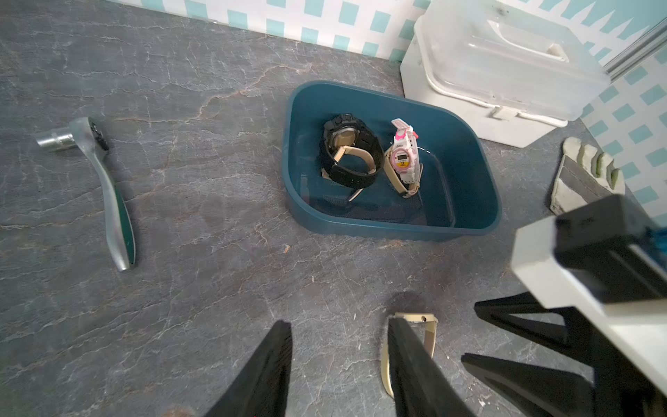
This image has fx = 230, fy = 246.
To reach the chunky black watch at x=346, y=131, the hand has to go right.
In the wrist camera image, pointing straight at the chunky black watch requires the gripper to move up.
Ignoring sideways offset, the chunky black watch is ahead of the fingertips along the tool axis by 8.6in.
